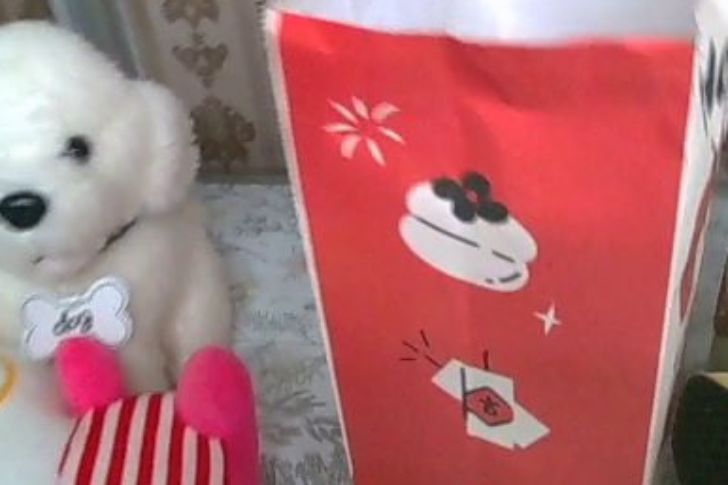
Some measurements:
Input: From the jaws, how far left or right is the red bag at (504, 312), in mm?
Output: Looks like 57 mm right.
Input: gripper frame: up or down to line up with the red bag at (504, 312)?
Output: It's down in the gripper's frame.
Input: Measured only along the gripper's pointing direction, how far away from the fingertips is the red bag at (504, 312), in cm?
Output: 10 cm forward.
